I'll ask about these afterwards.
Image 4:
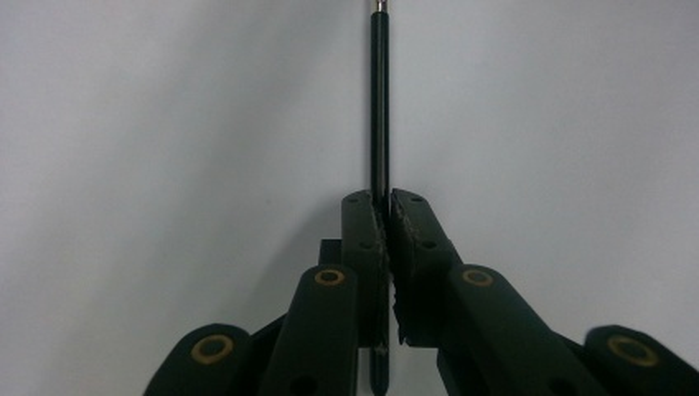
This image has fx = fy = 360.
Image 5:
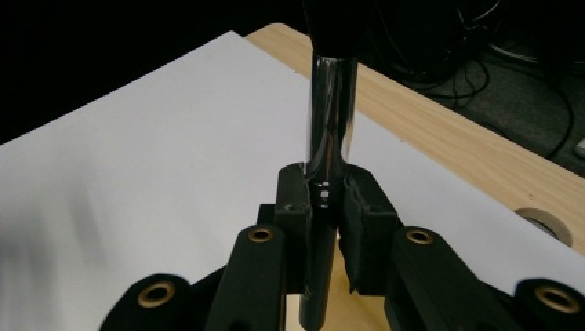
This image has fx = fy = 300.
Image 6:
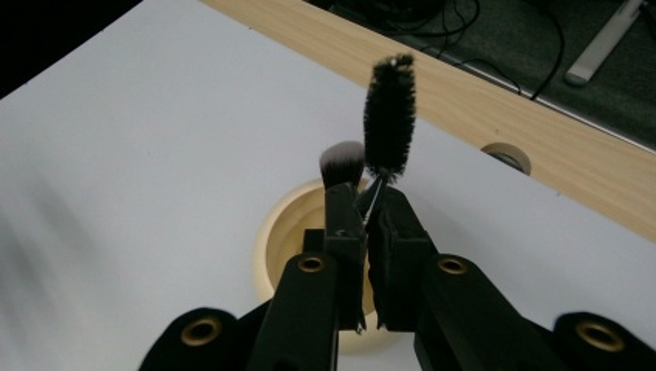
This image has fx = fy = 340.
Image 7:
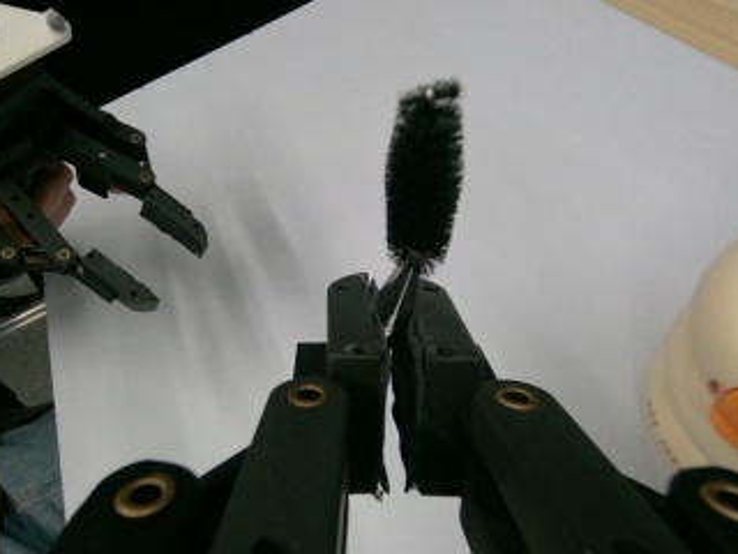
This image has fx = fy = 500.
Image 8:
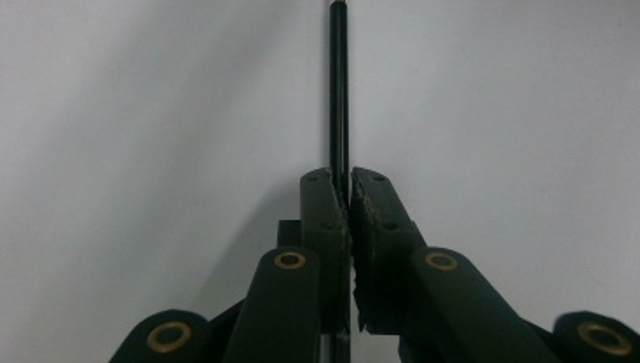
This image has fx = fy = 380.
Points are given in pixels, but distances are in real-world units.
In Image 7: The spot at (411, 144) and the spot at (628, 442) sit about 8 inches from each other.
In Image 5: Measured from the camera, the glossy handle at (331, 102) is 3 inches away.
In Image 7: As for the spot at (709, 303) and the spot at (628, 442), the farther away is the spot at (628, 442).
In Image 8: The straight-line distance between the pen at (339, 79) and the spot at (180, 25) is 2 inches.
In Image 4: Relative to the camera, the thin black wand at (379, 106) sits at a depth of 4 inches.
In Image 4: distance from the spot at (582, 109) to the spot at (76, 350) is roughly 7 inches
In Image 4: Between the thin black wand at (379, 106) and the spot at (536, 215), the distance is 2 inches.
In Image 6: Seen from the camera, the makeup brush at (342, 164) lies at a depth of 7 inches.
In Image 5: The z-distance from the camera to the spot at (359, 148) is 13 inches.
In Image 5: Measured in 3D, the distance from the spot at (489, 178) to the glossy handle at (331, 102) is 12 inches.
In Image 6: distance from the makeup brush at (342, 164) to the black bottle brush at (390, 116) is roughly 4 inches
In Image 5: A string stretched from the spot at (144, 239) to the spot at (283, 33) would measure 17 inches.
